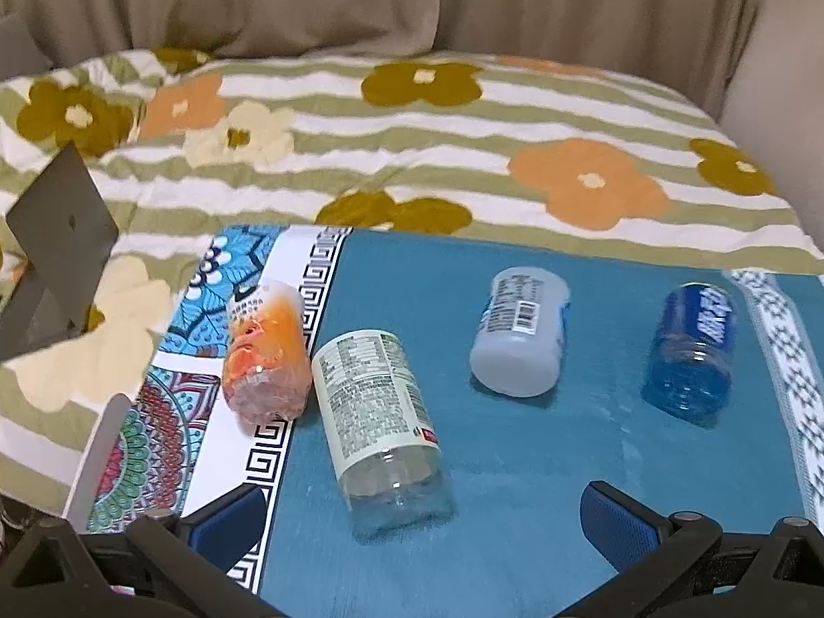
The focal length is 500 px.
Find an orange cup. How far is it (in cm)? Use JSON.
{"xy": [267, 357], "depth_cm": 28.9}
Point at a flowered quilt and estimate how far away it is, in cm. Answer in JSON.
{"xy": [433, 132], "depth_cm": 85.7}
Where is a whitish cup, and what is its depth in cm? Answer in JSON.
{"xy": [521, 330], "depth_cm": 30.1}
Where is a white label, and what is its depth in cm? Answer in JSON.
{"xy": [380, 425], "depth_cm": 26.1}
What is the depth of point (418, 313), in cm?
38.4
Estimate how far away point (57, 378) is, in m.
0.553
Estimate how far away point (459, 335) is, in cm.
37.3
